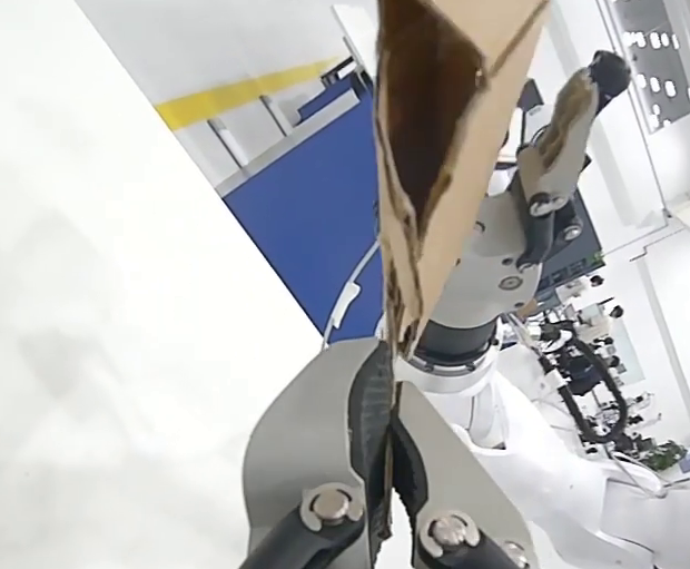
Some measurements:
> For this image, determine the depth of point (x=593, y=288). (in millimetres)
The camera's distance to point (x=593, y=288) comes out to 6607 millimetres.
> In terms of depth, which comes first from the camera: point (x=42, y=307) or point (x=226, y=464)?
Between point (x=42, y=307) and point (x=226, y=464), the one more in the foreground is point (x=42, y=307).
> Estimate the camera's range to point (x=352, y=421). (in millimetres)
From where the picture was taken, point (x=352, y=421) is about 104 millimetres away.
